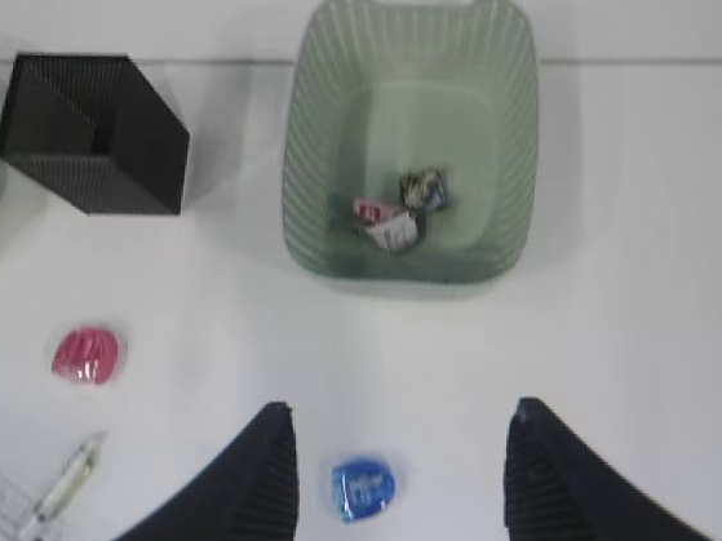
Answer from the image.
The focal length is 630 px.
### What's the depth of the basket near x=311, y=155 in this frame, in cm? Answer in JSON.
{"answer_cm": 44.8}

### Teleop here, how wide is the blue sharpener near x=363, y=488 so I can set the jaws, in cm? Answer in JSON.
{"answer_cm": 4.2}

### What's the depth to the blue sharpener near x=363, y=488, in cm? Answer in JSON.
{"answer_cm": 40.9}

